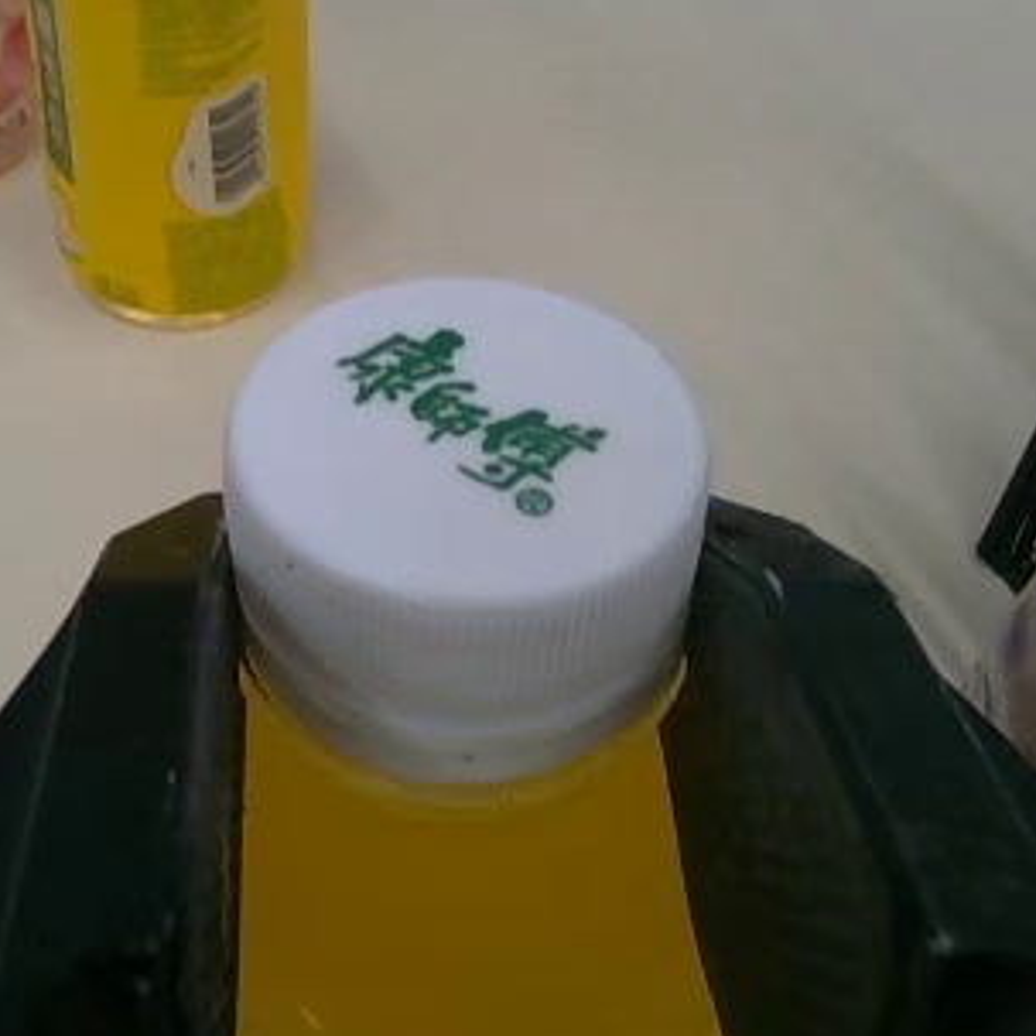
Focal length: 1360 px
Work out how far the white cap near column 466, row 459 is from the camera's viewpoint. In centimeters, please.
About 8.1 cm.
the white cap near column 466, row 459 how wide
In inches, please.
About 1.1 in.
